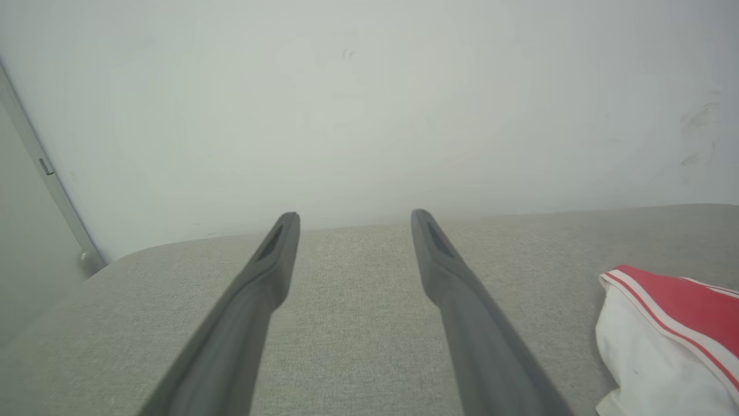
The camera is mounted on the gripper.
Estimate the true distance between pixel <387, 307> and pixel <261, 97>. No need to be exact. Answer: I'd say 452 millimeters.
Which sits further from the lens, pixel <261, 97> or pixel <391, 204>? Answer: The more distant is pixel <391, 204>.
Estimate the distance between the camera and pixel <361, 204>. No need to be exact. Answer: About 624 millimeters.
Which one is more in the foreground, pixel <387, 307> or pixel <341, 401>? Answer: Pixel <341, 401> is closer to the camera.
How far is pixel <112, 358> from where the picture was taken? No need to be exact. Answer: It's about 247 millimeters away.
